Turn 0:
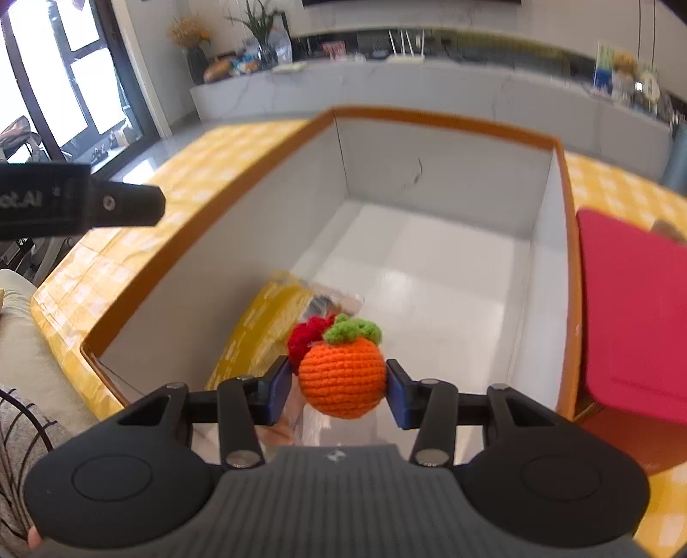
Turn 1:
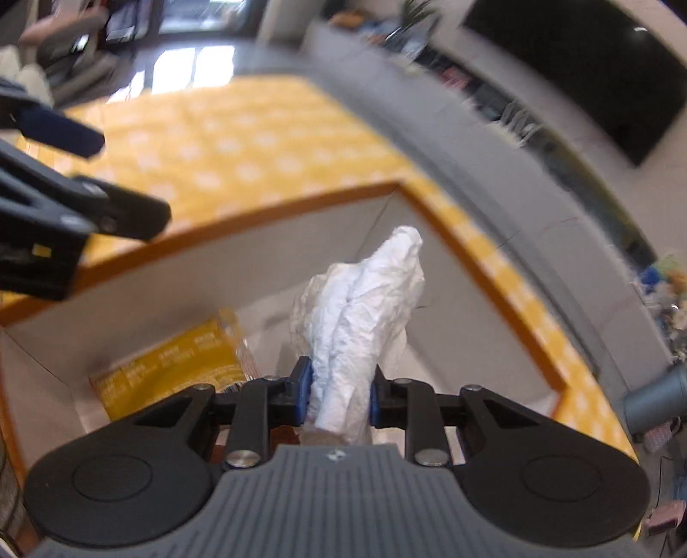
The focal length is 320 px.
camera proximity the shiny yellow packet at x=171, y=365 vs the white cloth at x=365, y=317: white cloth
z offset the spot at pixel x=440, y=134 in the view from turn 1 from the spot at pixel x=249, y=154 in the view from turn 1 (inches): 44.9
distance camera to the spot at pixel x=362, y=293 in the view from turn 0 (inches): 10.7
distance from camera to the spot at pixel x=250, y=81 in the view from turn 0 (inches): 68.0
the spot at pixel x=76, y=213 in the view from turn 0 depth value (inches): 2.8
